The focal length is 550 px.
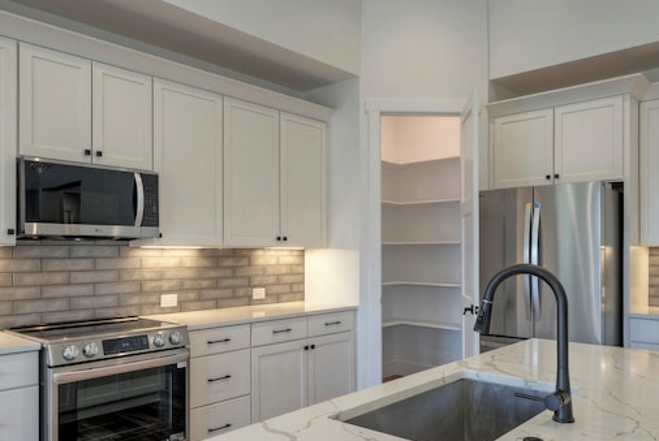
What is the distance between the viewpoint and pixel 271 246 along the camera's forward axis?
371 cm

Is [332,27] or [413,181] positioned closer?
[332,27]

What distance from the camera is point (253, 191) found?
3.61 meters

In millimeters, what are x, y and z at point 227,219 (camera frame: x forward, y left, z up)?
(3445, 636, 6)

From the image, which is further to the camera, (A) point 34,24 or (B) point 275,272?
(B) point 275,272

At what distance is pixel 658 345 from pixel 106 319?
10.6 ft

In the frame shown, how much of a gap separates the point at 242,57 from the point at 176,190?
110cm

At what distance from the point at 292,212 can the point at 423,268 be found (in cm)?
177

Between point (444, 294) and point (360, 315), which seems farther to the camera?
point (444, 294)

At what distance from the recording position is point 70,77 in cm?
278

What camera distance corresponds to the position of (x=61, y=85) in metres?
2.75

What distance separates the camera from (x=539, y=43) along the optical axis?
3.89m

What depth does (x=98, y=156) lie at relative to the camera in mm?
2868

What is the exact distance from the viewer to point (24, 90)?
2621 millimetres

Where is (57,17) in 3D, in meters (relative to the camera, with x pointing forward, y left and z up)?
(3.14, 1.50, 1.13)

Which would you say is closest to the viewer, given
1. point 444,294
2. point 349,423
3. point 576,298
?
point 349,423

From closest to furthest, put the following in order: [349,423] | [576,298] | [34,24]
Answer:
[349,423], [34,24], [576,298]

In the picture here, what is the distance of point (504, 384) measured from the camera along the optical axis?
1592mm

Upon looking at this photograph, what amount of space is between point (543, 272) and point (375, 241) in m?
2.73

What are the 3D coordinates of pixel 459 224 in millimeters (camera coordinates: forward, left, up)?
(4878, -1172, -36)

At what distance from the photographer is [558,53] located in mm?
3793

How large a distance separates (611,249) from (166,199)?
2719 mm

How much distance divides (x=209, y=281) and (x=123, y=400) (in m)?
1.19
